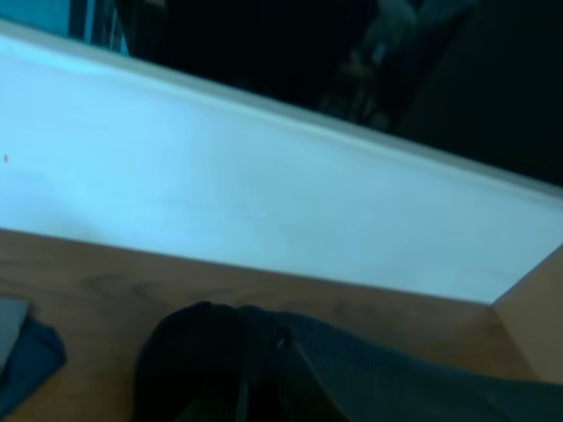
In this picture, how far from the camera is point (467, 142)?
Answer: It's about 88.5 cm away.
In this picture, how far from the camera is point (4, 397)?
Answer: It's about 45.7 cm away.
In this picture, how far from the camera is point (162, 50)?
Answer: It's about 65.9 cm away.
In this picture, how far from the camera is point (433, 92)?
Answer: It's about 80.2 cm away.
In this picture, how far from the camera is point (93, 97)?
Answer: It's about 55.7 cm away.
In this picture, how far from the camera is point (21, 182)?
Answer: It's about 63.3 cm away.
